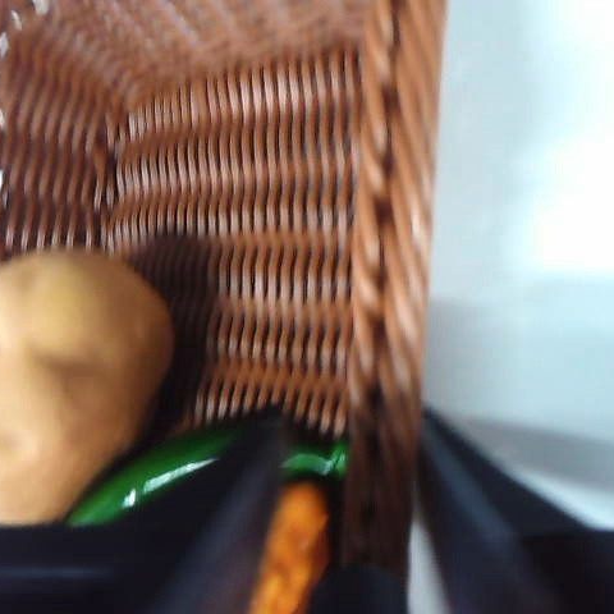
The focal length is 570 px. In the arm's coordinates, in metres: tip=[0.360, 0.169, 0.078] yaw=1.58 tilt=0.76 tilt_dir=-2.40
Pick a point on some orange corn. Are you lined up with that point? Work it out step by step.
Orange corn: at (294, 551)
Going straight down, the gripper lands at: (353, 443)
Offset right in the picture ≈ -0.028 m
Offset up in the picture ≈ -0.029 m
Picture right, in the arm's axes = (cos(yaw), sin(yaw)) = (cos(1.58), sin(1.58)) = (-0.009, 1.000)
Picture up, in the arm's axes = (-sin(yaw), cos(yaw)) = (-1.000, -0.009)
Move = offset right × picture right + offset up × picture up = -0.028 × (-0.009, 1.000) + (-0.029) × (-1.000, -0.009) = (0.029, -0.028) m
Target = tip + move = (0.360, 0.169) + (0.029, -0.028) = (0.389, 0.141) m
Length of the move = √(0.029² + (-0.028)²) = 0.040 m
Lined up (within 0.02 m)? 0.040 ≥ 0.02, so no
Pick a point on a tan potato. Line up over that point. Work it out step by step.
Tan potato: at (46, 385)
Going straight down, the gripper lands at: (353, 443)
Offset right in the picture ≈ -0.098 m
Offset up in the picture ≈ 0.013 m
Picture right, in the arm's axes = (cos(yaw), sin(yaw)) = (cos(1.58), sin(1.58)) = (-0.009, 1.000)
Picture up, in the arm's axes = (-sin(yaw), cos(yaw)) = (-1.000, -0.009)
Move = offset right × picture right + offset up × picture up = -0.098 × (-0.009, 1.000) + 0.013 × (-1.000, -0.009) = (-0.012, -0.098) m
Target = tip + move = (0.360, 0.169) + (-0.012, -0.098) = (0.348, 0.071) m
Length of the move = √((-0.012)² + (-0.098)²) = 0.099 m
Lined up already (within 0.02 m)? 0.099 ≥ 0.02, so no
